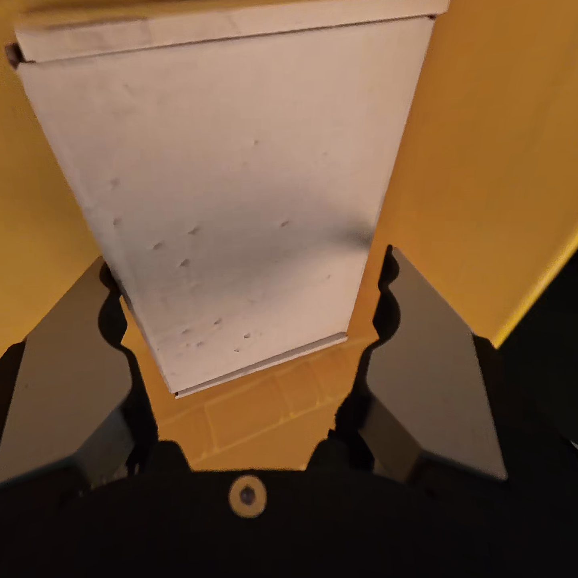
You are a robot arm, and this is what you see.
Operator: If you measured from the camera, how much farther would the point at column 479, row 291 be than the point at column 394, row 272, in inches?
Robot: 1.2 in
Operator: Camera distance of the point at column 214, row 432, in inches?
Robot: 7.4 in
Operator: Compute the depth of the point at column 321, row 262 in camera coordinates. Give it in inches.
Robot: 5.6 in
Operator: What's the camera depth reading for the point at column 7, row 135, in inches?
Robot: 3.9 in
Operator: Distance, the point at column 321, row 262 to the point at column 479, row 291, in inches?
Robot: 2.7 in
